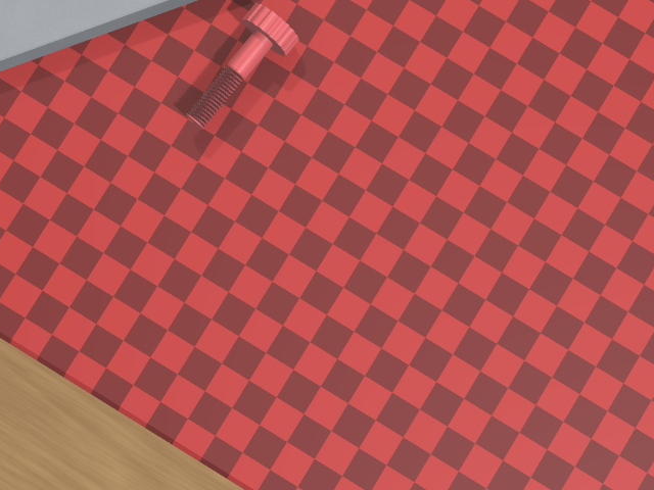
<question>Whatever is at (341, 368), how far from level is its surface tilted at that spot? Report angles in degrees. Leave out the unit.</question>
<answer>0</answer>
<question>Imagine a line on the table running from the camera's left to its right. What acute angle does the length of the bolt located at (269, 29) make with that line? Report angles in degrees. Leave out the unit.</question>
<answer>51</answer>
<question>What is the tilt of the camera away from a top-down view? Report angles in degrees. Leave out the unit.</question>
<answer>5</answer>
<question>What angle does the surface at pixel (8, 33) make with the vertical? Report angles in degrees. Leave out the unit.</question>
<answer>90</answer>
